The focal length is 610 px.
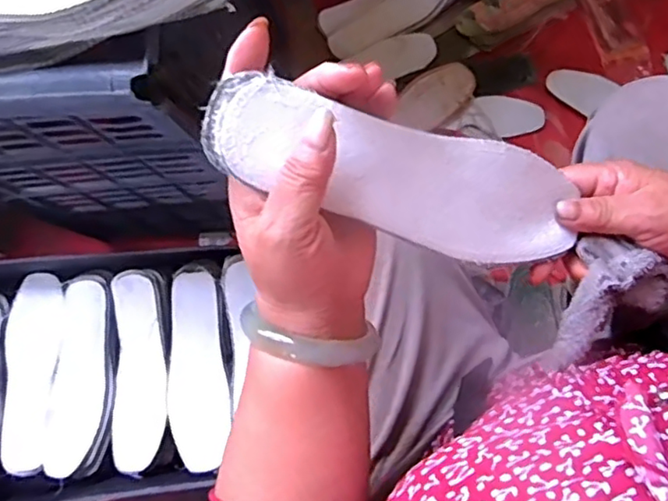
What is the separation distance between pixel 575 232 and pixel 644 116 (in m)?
0.15

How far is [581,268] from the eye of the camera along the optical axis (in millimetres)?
363

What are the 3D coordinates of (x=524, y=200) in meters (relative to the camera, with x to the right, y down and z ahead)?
(0.113, -0.030, 0.345)

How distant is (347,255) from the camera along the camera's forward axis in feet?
1.03

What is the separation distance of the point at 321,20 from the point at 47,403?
2.157ft

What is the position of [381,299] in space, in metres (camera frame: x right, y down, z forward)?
(0.036, 0.035, 0.443)

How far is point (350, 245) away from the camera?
1.029 ft

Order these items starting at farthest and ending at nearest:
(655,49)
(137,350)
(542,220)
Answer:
(655,49) → (137,350) → (542,220)

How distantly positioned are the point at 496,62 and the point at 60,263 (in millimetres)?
665

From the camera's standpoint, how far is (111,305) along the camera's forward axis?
789mm

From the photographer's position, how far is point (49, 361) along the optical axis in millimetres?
808

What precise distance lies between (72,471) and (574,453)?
25.52 inches

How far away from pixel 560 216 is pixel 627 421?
0.426 ft

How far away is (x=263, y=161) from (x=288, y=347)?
9.7 cm

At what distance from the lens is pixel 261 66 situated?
0.30 m

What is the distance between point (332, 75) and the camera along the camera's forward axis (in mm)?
288

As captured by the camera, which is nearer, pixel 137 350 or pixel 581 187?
pixel 581 187

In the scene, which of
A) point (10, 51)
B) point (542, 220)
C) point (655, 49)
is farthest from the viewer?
point (655, 49)

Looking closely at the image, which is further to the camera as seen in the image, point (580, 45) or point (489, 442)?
point (580, 45)

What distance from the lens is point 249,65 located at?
29.4cm

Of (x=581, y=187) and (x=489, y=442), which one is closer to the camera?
(x=489, y=442)

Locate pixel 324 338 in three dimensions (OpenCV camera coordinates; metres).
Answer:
(-0.003, 0.045, 0.318)

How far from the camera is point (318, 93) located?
29.8 cm
